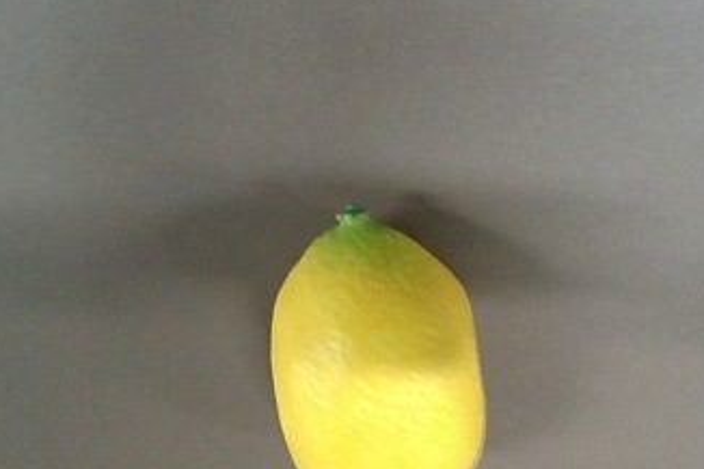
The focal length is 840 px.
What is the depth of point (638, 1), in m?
0.231
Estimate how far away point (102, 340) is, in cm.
28.2
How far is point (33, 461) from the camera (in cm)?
30.4
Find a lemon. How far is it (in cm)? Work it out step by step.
Location: (374, 333)
Edges: (272, 375), (475, 345)
Size in the image = √((475 - 272)² + (375 - 345)²) = 205 px
Actual size ≈ 5.5 cm
Depth = focal length · actual size / size in the image = 840 · 5.5 / 205 = 22.5 cm
